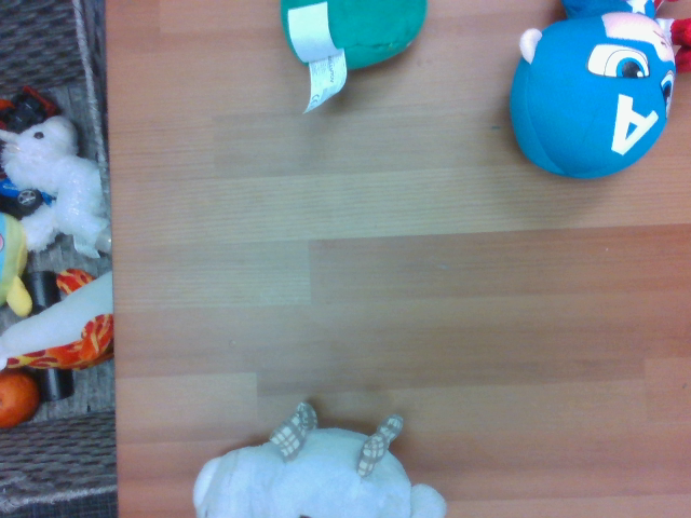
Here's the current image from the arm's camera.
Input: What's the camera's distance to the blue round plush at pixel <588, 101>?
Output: 36 centimeters.
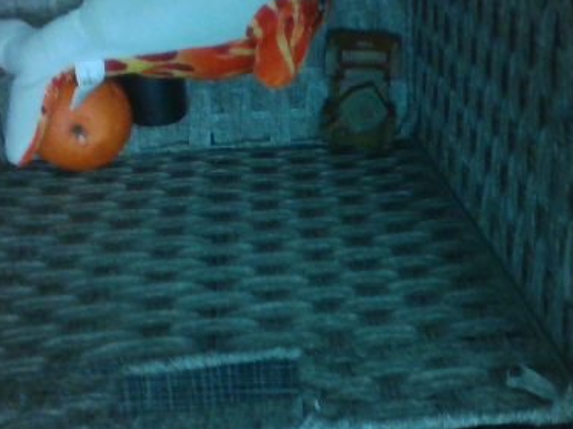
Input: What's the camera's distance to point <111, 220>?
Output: 47 centimeters.
